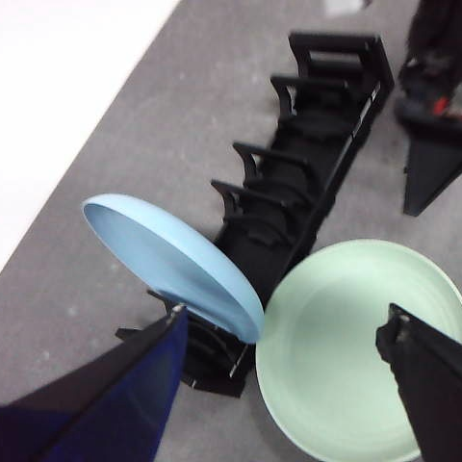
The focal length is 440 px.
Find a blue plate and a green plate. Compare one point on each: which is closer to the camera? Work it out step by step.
Blue plate: at (180, 265), depth ≈ 46.6 cm
Green plate: at (328, 387), depth ≈ 42.0 cm
Compare the depths: 42.0 < 46.6
Closer to the camera: green plate
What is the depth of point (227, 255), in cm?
52.2
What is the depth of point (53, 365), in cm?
57.8
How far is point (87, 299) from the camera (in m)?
0.60
